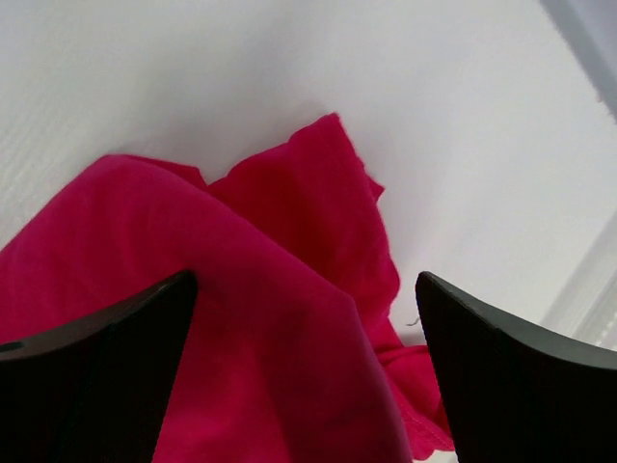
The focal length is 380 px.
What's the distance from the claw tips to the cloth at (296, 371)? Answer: 1.4 inches.
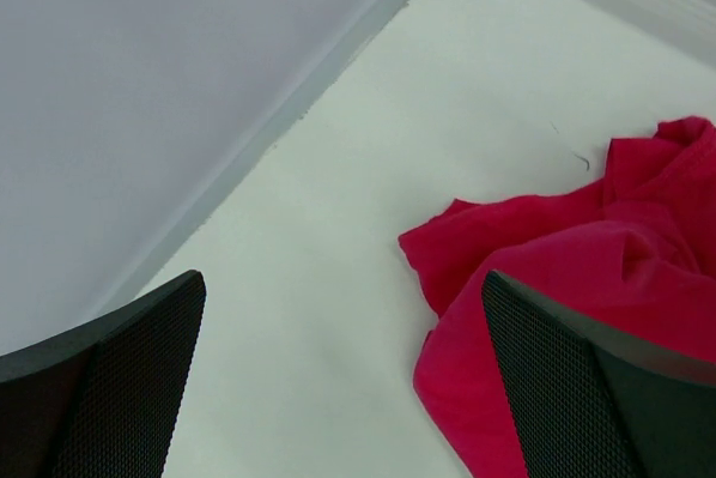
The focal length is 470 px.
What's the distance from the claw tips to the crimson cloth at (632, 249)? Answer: 5.6 inches.
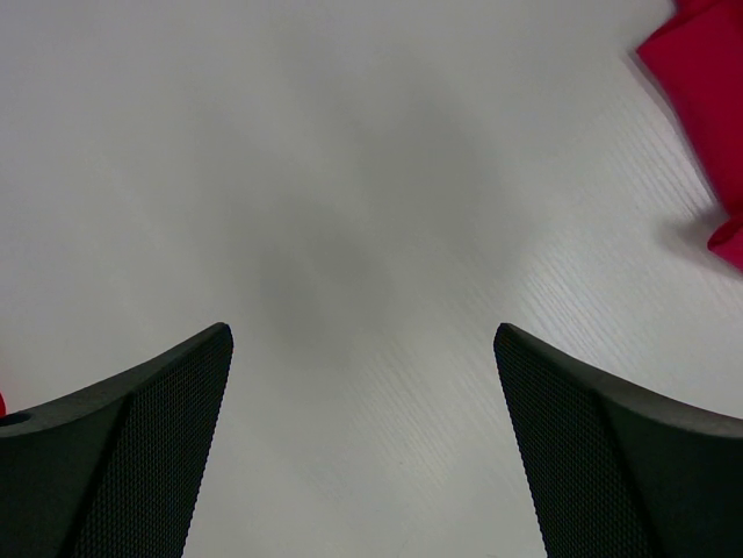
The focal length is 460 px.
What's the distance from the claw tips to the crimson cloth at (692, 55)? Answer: 7.7 inches.
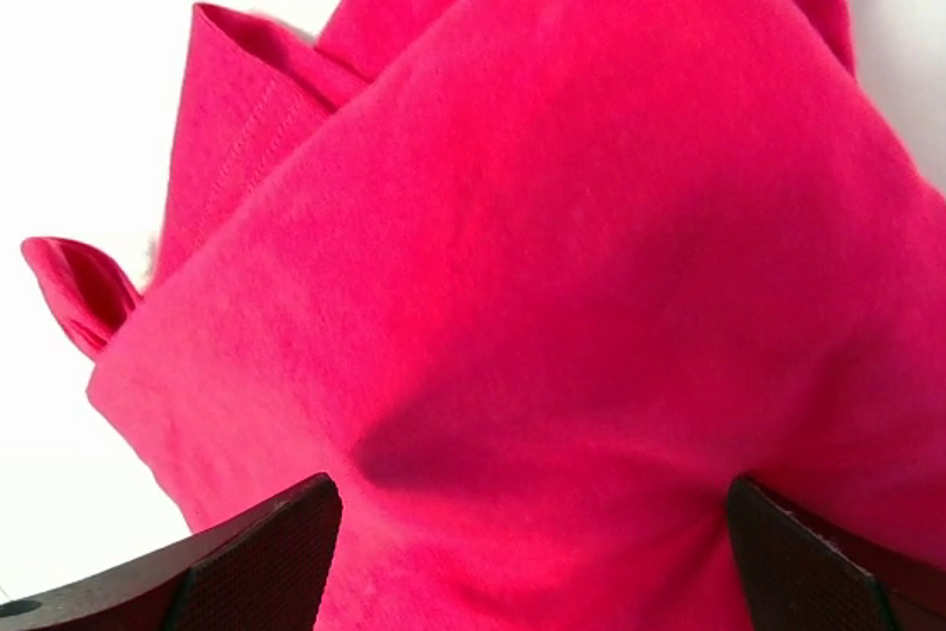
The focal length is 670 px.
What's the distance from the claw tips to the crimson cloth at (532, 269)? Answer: 2.0 inches.
